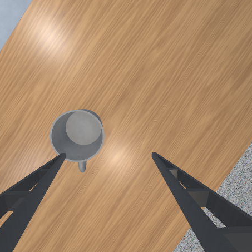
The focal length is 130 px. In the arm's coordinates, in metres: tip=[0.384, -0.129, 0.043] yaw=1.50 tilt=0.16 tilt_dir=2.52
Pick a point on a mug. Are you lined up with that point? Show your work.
Mug: at (77, 136)
Going straight down, the gripper lands at: (104, 133)
Gap right in the image ≈ -0.059 m
Gap up in the image ≈ -0.024 m
Image right, in the arm's axes = (cos(yaw), sin(yaw)) = (cos(1.50), sin(1.50)) = (0.071, 0.997)
Image up, in the arm's axes = (-sin(yaw), cos(yaw)) = (-0.997, 0.071)
Move = gap right · image right + gap up · image up = -0.059 · (0.071, 0.997) + (-0.024) · (-0.997, 0.071) = (0.020, -0.061) m
New position = tip + move = (0.384, -0.129) + (0.020, -0.061) = (0.404, -0.190) m
Distance to move = √(0.020² + (-0.061)²) = 0.064 m
Lined up (within 0.02 m)? 0.064 ≥ 0.02, so no
